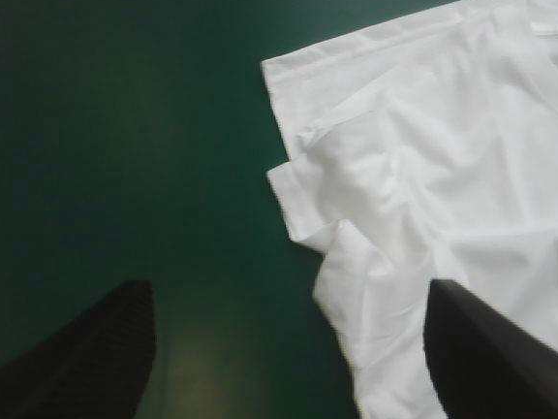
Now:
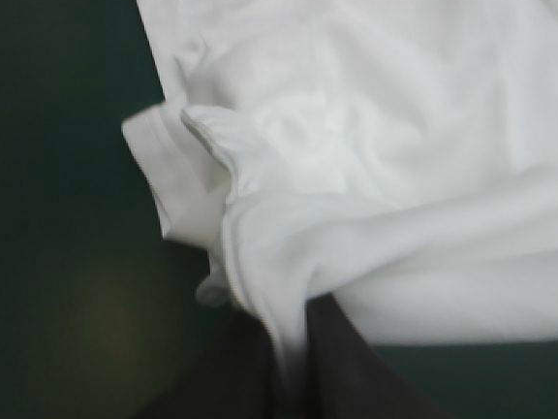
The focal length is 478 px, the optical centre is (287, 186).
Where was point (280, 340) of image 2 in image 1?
moved
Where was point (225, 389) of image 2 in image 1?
on the gripper
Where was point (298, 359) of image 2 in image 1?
on the gripper
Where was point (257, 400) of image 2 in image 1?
on the gripper
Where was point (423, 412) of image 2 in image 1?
on the gripper
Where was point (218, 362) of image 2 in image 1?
on the gripper
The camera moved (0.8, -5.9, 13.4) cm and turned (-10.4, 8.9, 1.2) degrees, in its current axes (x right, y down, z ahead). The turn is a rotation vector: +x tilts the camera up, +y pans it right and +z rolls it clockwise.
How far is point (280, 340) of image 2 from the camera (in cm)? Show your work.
In image 1: it moved, so can't triangulate
Depth by eye ≈ 9.3 cm
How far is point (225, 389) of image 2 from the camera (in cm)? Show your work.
In image 1: it moves with the camera, so can't triangulate
Depth by eye ≈ 7.1 cm
